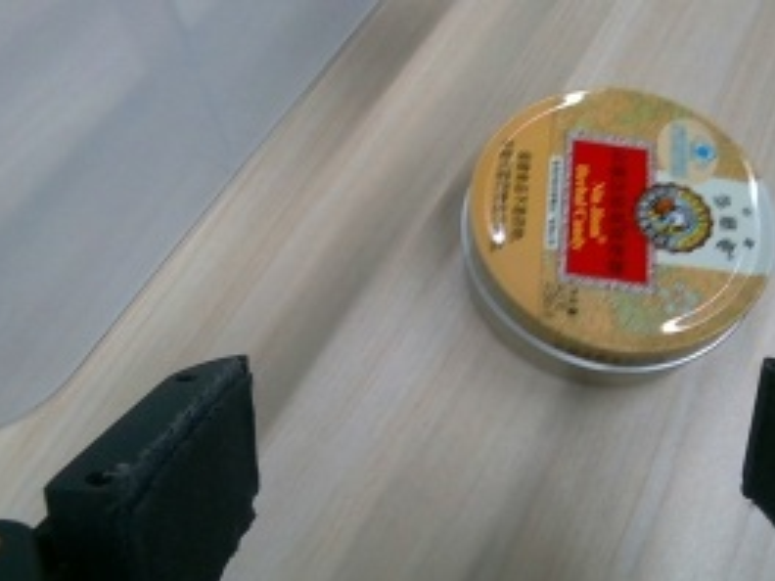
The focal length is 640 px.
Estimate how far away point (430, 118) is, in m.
0.179
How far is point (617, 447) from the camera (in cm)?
14.9
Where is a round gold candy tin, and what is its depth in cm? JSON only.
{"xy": [620, 233], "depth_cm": 14.2}
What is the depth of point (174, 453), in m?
0.071
